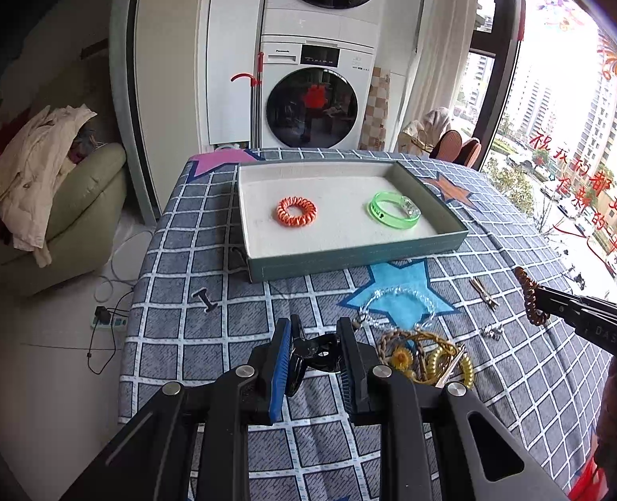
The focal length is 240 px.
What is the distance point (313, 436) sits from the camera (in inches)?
5.56

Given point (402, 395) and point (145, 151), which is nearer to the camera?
point (402, 395)

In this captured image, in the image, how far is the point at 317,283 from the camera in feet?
0.810

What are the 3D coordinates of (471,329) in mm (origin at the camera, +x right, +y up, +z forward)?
(178, -85, 214)

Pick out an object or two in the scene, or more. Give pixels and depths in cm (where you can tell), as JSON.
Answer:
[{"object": "gold coil tie", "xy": [451, 364]}, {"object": "clear bead bracelet", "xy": [399, 308]}, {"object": "teal tray", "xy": [351, 261], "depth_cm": 25.4}, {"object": "green bangle", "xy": [394, 210]}, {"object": "beige hair clip", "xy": [484, 292], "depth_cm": 25.1}, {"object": "washing machine", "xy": [312, 106], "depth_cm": 113.2}]

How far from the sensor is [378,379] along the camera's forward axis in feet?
0.236

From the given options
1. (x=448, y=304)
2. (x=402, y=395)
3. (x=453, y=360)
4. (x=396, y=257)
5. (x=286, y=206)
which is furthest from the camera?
(x=286, y=206)

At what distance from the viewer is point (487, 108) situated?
2.715ft

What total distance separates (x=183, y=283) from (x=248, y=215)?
0.126 meters

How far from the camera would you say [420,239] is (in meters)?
0.260

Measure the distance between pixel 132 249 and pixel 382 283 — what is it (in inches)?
46.67

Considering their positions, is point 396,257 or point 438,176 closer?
point 396,257

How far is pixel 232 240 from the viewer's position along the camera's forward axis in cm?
28.3

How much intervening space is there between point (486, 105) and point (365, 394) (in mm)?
1397

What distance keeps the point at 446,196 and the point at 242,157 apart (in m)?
0.412

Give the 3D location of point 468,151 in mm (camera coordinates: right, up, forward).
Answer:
(709, 454, 862)

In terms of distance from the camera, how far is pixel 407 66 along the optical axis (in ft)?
3.851

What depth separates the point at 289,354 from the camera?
105 mm
